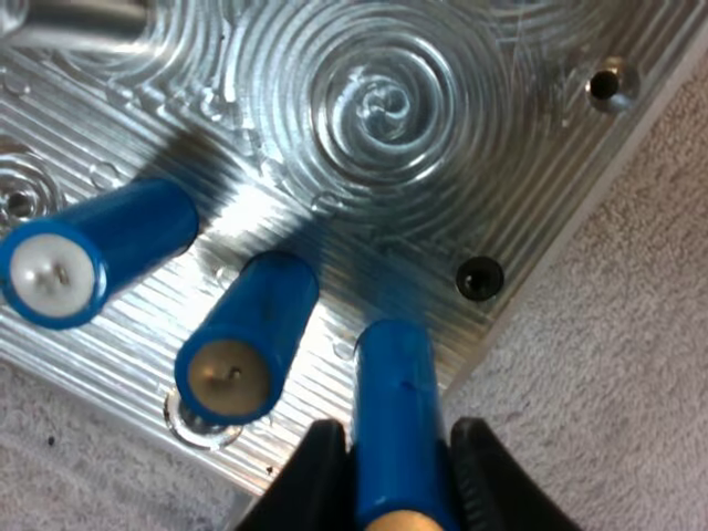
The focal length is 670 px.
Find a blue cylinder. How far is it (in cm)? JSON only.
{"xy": [397, 387], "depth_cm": 12.0}
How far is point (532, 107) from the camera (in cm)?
13.9
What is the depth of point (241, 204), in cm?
14.8
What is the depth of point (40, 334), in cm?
16.0
